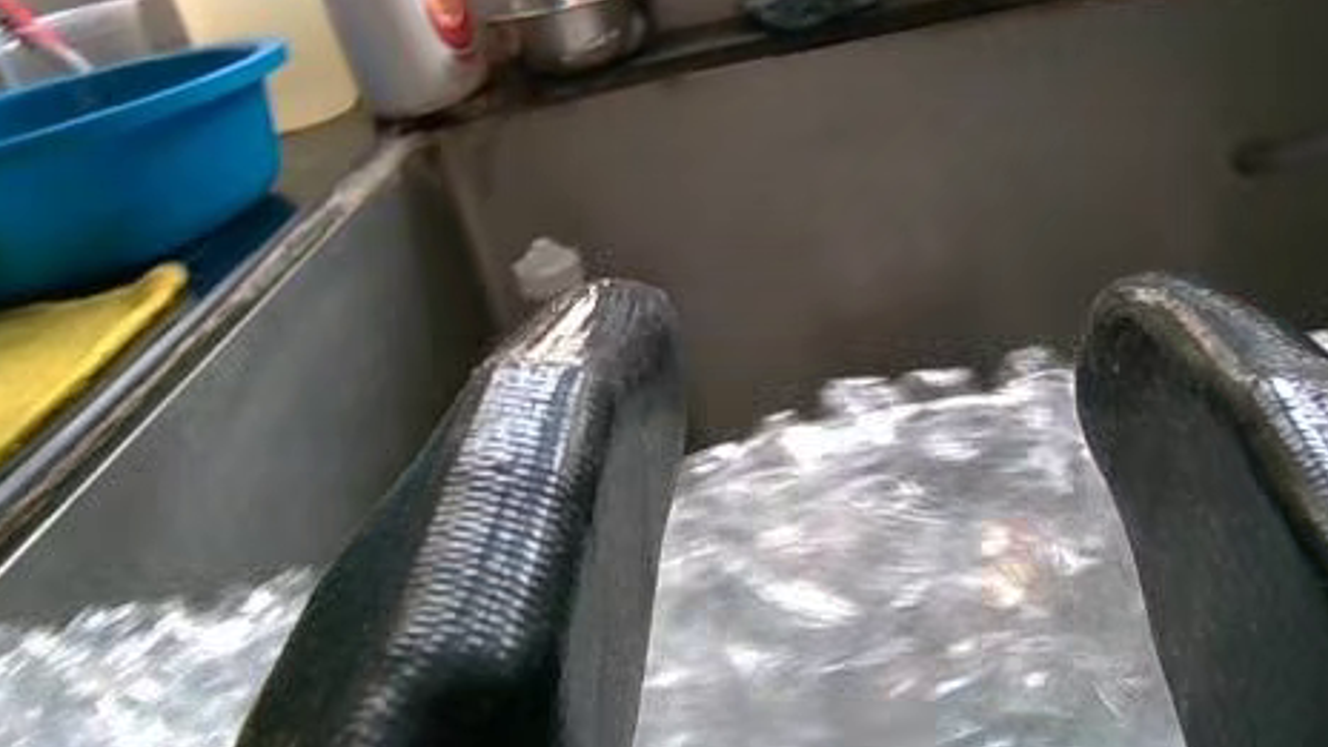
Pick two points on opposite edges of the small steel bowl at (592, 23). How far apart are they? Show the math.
Actual span ≈ 6.5 cm
Edges: (518, 45), (649, 7)
Apparent span = √((649 - 518)² + (45 - 7)²) = 136 px
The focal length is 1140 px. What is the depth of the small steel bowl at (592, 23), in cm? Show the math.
Depth = focal length × actual span / apparent span = 1140 × 6.5 / 136 = 54.5 cm
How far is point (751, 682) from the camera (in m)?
0.111
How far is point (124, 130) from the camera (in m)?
0.363
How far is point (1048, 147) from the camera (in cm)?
54.9
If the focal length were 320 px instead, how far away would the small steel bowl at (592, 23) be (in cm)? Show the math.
Depth = focal length × actual span / apparent span = 320 × 6.5 / 136 = 15.3 cm
